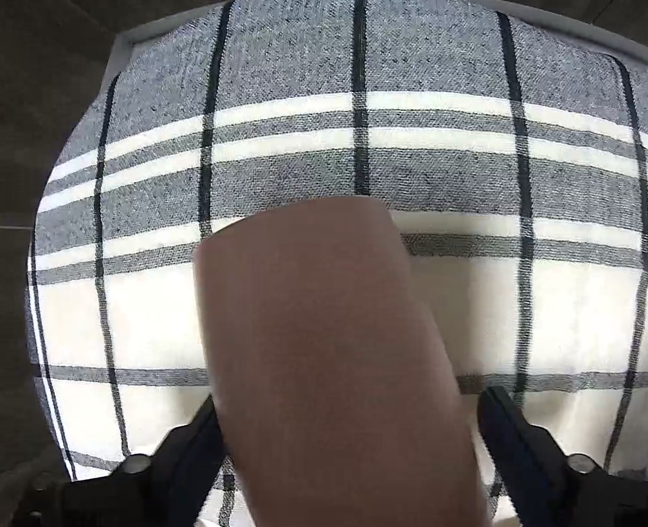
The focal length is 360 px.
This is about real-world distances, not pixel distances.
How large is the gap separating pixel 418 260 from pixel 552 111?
8.7 centimetres

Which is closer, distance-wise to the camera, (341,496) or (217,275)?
(341,496)

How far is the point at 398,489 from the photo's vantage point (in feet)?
0.22

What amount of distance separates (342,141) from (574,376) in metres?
0.14

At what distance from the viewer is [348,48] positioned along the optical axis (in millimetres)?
133

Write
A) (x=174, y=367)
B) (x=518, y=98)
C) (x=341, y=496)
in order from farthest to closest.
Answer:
(x=174, y=367)
(x=518, y=98)
(x=341, y=496)

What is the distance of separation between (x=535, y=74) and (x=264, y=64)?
0.12 m

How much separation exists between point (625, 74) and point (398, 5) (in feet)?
0.37

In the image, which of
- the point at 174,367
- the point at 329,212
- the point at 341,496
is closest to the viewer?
the point at 341,496

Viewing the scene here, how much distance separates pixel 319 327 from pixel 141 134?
136 millimetres

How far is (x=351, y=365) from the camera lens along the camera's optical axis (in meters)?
0.08

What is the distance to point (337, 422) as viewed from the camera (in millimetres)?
73

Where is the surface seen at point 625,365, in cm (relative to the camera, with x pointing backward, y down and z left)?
(-11.4, 4.2, -13.2)

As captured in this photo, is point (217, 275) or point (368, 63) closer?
point (217, 275)

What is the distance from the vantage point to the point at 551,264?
0.12 meters

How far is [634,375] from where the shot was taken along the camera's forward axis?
0.11 m

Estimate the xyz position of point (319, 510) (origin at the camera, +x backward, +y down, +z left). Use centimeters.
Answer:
(-6.7, 5.5, 0.2)

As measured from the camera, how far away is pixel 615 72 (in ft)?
0.36

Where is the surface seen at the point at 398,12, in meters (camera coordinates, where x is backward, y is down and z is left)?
(-0.129, -0.111, -0.029)

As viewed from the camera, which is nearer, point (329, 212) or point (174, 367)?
point (329, 212)

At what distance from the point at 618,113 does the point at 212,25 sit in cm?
19.3

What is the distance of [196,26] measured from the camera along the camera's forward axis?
14.6 centimetres

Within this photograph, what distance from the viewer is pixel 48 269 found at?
0.535 ft
